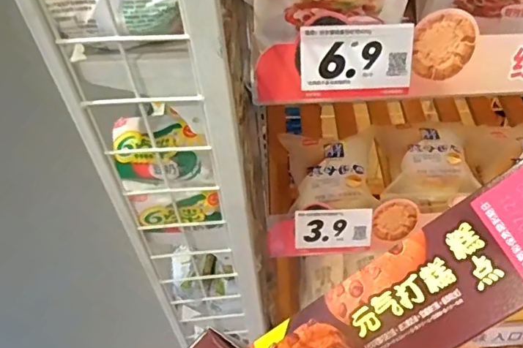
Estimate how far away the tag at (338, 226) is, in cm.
62.2
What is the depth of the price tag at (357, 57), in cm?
42.5
